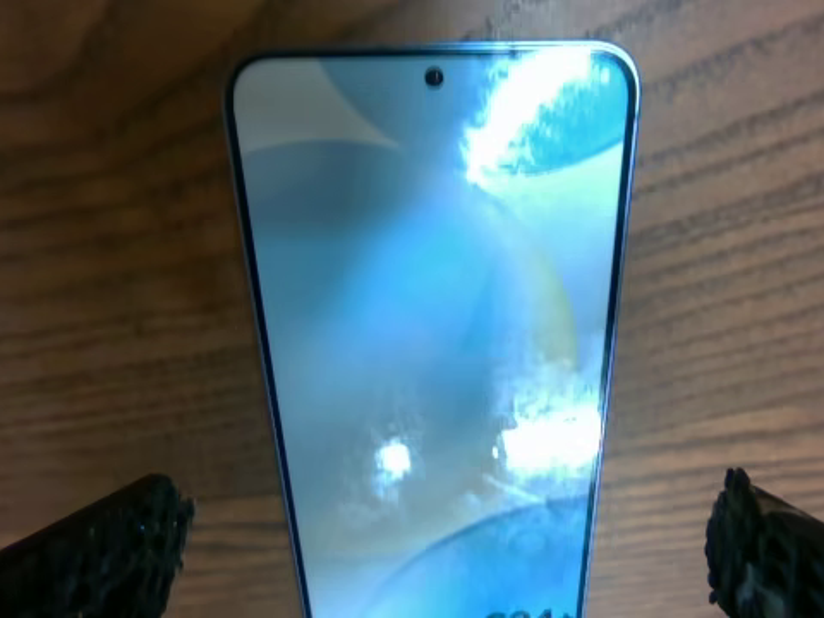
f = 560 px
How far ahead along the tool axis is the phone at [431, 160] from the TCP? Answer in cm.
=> 3.4
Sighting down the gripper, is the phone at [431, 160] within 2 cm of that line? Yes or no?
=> No.
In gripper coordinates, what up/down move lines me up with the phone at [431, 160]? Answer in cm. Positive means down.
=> -5.2
